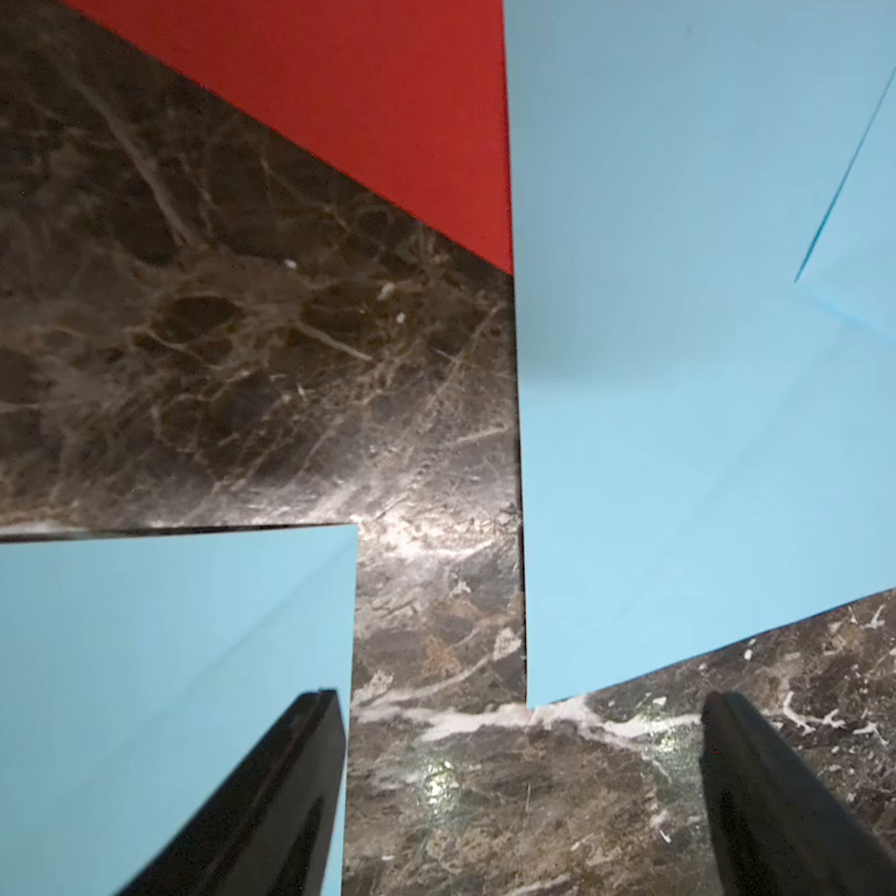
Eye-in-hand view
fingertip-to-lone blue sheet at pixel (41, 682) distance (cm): 11.2
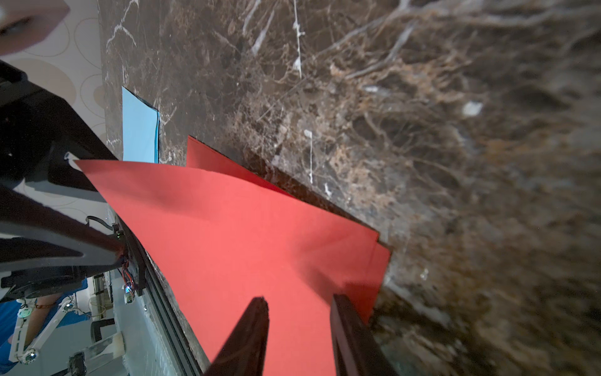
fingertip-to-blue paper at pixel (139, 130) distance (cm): 32.6
